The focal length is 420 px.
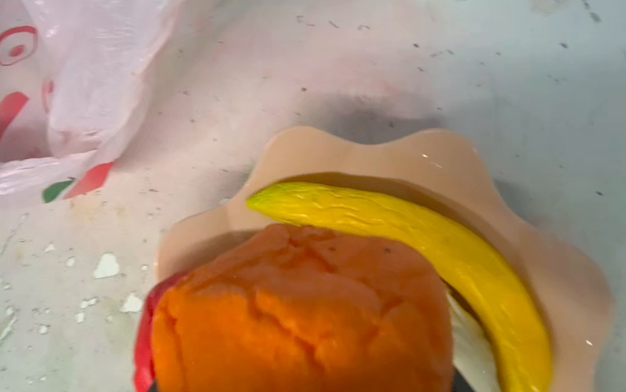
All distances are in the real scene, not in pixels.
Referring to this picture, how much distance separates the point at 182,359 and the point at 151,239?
0.868ft

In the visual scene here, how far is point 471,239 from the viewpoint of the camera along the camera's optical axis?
0.781 feet

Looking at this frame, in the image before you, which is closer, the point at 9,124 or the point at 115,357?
the point at 115,357

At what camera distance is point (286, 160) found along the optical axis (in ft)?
0.86

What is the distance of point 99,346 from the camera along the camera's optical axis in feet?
1.03

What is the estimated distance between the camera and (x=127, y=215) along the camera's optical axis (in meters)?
0.33

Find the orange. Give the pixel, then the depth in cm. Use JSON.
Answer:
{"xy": [302, 340], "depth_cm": 7.4}

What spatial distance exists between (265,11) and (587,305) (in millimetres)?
301

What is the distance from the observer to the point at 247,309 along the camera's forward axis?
0.259 feet

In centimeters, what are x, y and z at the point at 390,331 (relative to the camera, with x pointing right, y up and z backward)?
(1.3, -2.1, -7.6)

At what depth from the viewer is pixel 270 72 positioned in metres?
0.34

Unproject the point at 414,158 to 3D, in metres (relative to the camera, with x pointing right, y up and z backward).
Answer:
(0.062, 0.022, -0.257)

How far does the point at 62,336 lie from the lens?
0.32 metres

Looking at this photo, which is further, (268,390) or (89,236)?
(89,236)

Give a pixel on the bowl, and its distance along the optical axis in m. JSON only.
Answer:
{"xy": [560, 275], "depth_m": 0.229}

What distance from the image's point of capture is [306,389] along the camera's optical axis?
0.07 meters

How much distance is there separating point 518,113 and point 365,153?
128mm

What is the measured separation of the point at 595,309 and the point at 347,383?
0.20 m

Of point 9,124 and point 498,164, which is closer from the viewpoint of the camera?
point 498,164
